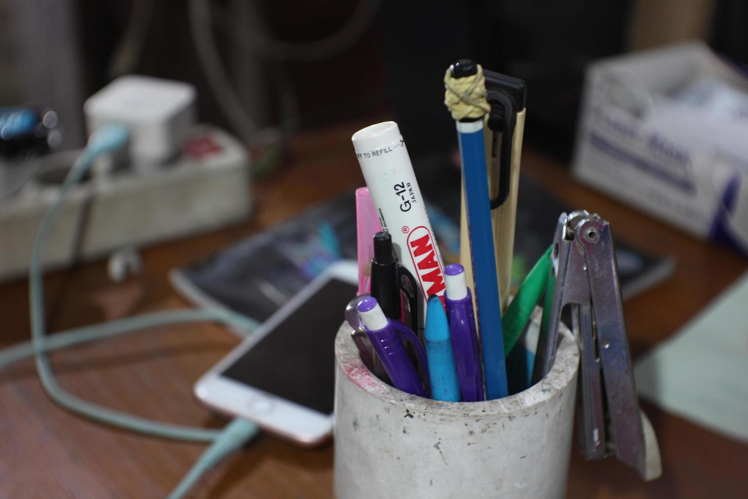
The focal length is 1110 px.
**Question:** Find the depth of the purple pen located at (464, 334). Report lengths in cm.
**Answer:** 40.0 cm

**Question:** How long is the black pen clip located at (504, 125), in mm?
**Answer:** 47 mm

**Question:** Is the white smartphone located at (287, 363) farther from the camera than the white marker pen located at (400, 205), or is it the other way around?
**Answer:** The white smartphone

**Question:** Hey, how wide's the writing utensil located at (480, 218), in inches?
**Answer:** 0.3 in

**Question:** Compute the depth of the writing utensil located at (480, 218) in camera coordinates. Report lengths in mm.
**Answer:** 386 mm

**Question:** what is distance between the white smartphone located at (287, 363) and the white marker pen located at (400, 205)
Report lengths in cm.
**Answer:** 20.8 cm

